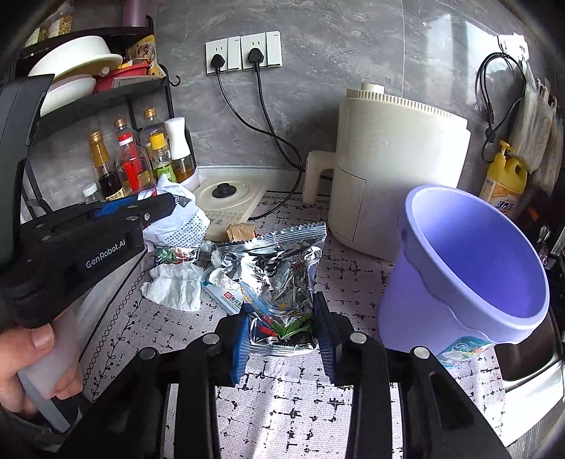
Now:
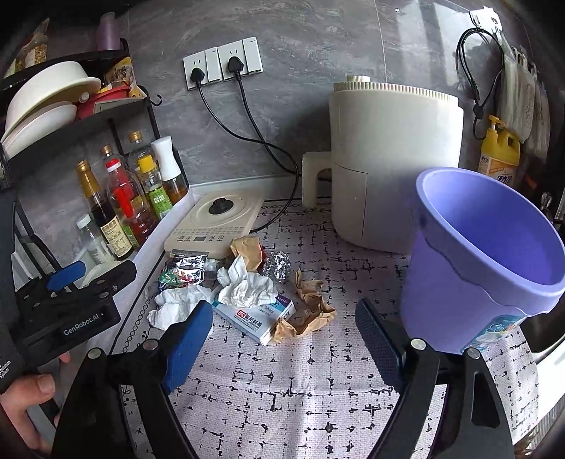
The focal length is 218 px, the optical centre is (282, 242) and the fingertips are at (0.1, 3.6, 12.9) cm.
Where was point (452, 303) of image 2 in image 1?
[421, 316]
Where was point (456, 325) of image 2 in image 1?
[425, 337]
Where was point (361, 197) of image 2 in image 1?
[357, 202]
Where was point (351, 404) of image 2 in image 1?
[317, 395]
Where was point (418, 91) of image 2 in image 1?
[427, 109]
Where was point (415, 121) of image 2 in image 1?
[419, 138]
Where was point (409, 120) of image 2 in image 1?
[413, 135]
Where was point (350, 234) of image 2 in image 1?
[343, 235]
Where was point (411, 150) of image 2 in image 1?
[412, 164]
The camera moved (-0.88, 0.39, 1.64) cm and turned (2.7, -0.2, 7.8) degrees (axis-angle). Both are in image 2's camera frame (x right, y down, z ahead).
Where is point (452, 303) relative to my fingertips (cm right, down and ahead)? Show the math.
Match in image 1: (421, 316)
Lens distortion: too large to triangulate
Depth by eye ≈ 12.6 cm
Right of the camera ≈ 13.3 cm
Down from the camera ≈ 4.8 cm
Offset = (right, down, depth) - fingertips = (13.3, 4.8, 12.6) - (0.1, 3.6, 12.9) = (13.2, 1.2, -0.3) cm
Between the fingers? no
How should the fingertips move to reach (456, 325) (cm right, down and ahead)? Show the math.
Match in image 1: (425, 337)
Lens distortion: too large to triangulate
Depth by eye ≈ 12.9 cm
Right of the camera ≈ 14.7 cm
Down from the camera ≈ 7.1 cm
Offset = (right, down, depth) - fingertips = (14.7, 7.1, 12.9) - (0.1, 3.6, 12.9) = (14.6, 3.5, 0.0) cm
Between the fingers? no
